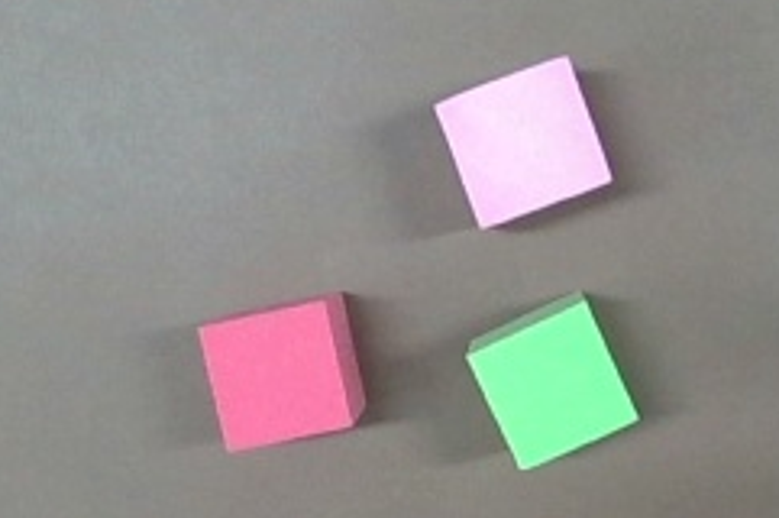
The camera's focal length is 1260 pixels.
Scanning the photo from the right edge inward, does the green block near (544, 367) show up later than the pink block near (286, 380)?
No
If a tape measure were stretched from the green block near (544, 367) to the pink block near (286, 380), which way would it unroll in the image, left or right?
Left
